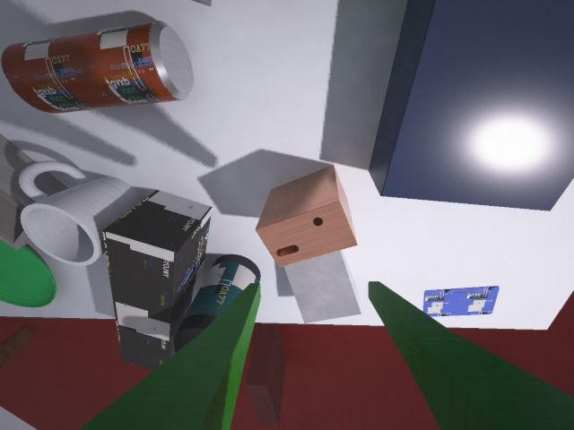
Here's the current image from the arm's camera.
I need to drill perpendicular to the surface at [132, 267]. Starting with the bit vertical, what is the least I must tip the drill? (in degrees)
0°.
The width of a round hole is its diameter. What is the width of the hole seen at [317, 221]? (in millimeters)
8 mm.
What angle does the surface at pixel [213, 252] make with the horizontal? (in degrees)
0°.
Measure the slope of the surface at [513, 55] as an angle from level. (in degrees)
0°.
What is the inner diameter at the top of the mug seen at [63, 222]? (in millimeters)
64 mm.
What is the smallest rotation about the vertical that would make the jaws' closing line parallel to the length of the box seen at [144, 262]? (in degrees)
71°.
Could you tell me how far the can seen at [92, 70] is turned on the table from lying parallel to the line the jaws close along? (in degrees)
4°.
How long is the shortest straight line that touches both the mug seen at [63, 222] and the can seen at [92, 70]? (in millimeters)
51 mm.
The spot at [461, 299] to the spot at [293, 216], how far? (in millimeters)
283 mm.
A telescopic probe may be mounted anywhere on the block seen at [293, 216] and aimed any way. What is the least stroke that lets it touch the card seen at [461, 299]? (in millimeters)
173 mm.
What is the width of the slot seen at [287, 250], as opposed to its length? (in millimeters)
8 mm.
